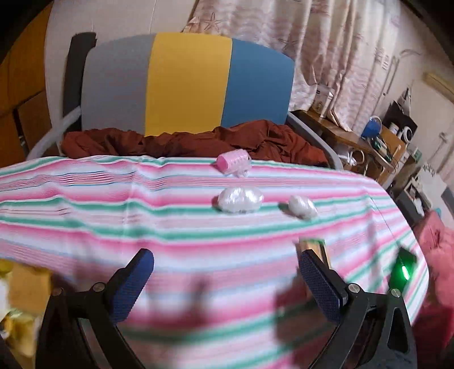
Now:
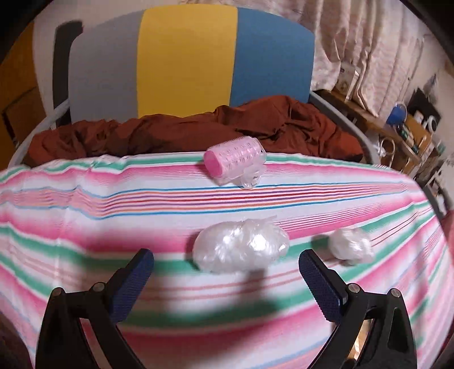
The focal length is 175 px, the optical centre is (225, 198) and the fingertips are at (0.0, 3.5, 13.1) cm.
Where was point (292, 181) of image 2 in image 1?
[267, 175]
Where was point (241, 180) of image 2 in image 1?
[237, 172]
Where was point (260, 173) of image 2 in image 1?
[248, 169]
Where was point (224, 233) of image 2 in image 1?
[234, 190]
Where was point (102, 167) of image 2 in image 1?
[147, 162]
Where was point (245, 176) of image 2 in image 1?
[239, 171]
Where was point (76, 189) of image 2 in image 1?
[134, 173]
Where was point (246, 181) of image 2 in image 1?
[240, 173]
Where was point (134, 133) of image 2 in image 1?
[168, 143]
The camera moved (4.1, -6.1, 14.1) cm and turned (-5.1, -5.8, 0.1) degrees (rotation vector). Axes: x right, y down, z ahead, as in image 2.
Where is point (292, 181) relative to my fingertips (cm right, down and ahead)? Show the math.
Same point in image 1: (267, 175)
Lens distortion: small
Corrected for the turn = (267, 175) rotated by (5.1, 5.8, -0.1) degrees = (287, 158)
Disparity in y = 158 - 181 = -23 px
Pixels from centre = 158 - 198 = -40 px
Depth = (focal length * move down - pixels from centre * move ahead) / disparity = (175 * (-6.1) - (-40) * 14.1) / (-23) = (-1067.5 - (-564)) / (-23) = -503.5 / (-23) = 21.9 cm
Right of the camera ≈ 8.9 cm
Down from the camera ≈ -2.3 cm
From the fingertips = (right, down, depth) - fingertips = (8.9, -2.3, 21.9) - (0.0, 3.5, 13.1) = (8.9, -5.8, 8.8) cm
If I closed now, would that point be between the fingertips? no
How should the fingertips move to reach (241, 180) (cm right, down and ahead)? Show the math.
Same point in image 1: (237, 172)
Lens distortion: small
Corrected for the turn = (237, 172) rotated by (5.1, 5.8, -0.1) degrees = (255, 155)
Disparity in y = 155 - 180 = -25 px
Pixels from centre = 155 - 198 = -43 px
Depth = (focal length * move down - pixels from centre * move ahead) / disparity = (175 * (-6.1) - (-43) * 14.1) / (-25) = (-1067.5 - (-606.3)) / (-25) = -461.2 / (-25) = 18.4 cm
Right of the camera = (x - centre x) * depth / focal length = (241 - 225) * 18.4 / 175 = 1.7 cm
Down from the camera = (y - centre y) * depth / focal length = (180 - 198) * 18.4 / 175 = -1.9 cm
From the fingertips = (right, down, depth) - fingertips = (1.7, -1.9, 18.4) - (0.0, 3.5, 13.1) = (1.7, -5.4, 5.3) cm
If I closed now, would that point be between the fingertips? no
